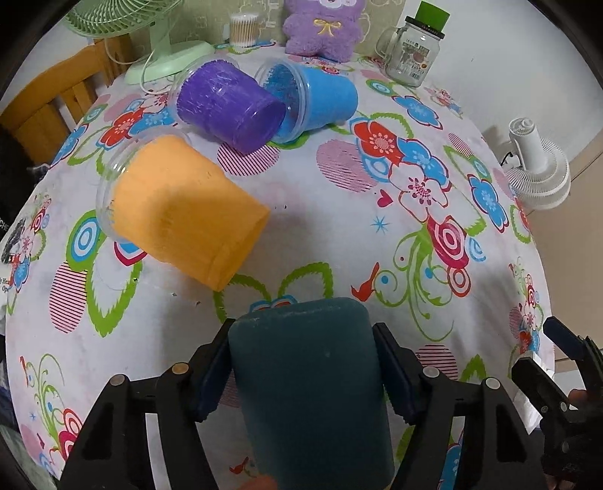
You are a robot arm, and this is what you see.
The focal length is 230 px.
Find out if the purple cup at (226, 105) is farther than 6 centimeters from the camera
yes
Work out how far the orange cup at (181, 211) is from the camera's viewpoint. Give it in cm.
approximately 8.9 centimeters
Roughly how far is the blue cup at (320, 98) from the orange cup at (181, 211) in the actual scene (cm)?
approximately 13.6 centimeters
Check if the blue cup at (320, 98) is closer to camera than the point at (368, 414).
no
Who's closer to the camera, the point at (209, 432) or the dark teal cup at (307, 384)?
the dark teal cup at (307, 384)
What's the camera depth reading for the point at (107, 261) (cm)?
approximately 12.6 centimeters
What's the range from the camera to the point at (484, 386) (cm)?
approximately 6.0 centimeters
